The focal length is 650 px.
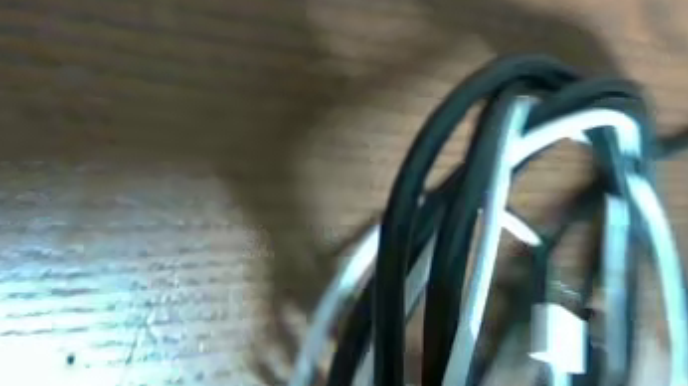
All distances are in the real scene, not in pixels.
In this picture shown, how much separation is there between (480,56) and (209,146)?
6.3cm

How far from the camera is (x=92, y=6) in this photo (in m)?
0.10

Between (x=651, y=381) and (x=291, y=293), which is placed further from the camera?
(x=651, y=381)

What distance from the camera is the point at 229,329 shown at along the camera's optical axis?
0.424 feet

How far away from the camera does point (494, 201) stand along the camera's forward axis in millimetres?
99

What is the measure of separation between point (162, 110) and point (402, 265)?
0.05 metres

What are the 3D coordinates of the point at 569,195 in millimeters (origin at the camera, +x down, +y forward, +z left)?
(1, 174, -63)

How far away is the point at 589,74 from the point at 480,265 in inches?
3.57

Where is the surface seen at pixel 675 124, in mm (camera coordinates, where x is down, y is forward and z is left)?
(-22, 194, -106)

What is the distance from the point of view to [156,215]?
11.5cm

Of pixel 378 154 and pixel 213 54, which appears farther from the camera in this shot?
pixel 378 154

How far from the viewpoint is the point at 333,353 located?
14.4 centimetres

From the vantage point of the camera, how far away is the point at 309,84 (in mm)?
123

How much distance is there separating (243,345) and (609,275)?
0.392 feet

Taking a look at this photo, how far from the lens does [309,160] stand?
127 millimetres

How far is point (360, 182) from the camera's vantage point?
13.5 centimetres

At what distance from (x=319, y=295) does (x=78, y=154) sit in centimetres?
5.5

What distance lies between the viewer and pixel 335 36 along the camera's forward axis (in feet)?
0.40

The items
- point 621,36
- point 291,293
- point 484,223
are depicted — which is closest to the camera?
point 484,223

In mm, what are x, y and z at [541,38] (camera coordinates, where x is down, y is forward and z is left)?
(-37, 151, -48)

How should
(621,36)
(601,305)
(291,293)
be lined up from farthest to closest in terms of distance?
1. (601,305)
2. (621,36)
3. (291,293)

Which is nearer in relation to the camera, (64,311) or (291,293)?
(64,311)
